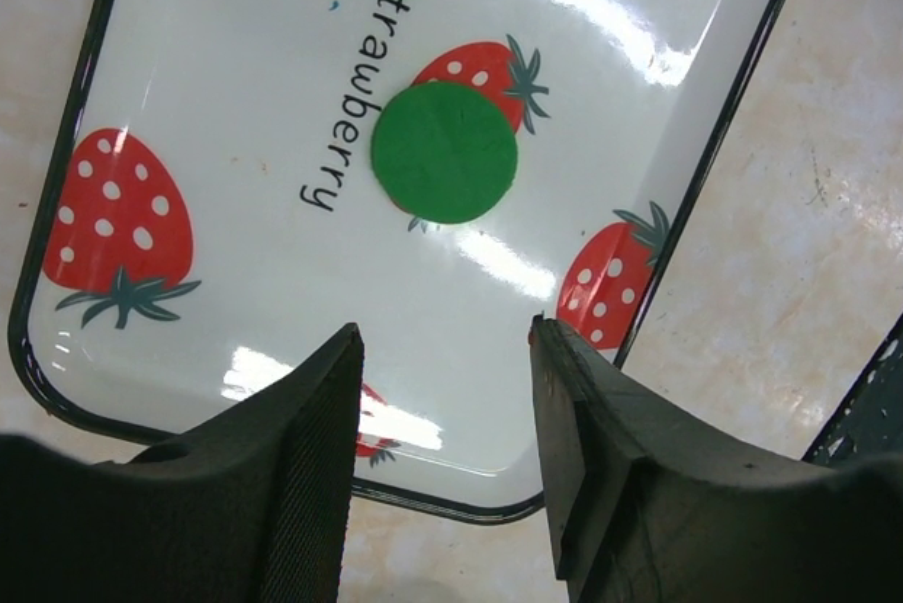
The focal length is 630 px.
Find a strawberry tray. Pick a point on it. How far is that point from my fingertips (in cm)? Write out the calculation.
Where the fingertips would meet: at (456, 336), depth ~ 14.9 cm
Strawberry tray: at (225, 240), depth ~ 27.6 cm
Ahead = object depth - fingertip depth = 27.6 - 14.9 = 12.7 cm
Right of the fingertips ~ -10.2 cm
Down from the fingertips ~ -2.6 cm
Total distance = sqrt(ahead**2 + right**2 + down**2) = sqrt(12.7**2 + (-10.2)**2 + (-2.6)**2) = 16.5 cm
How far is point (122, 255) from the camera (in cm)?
27.0
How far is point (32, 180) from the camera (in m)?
0.259
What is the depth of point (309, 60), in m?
0.264
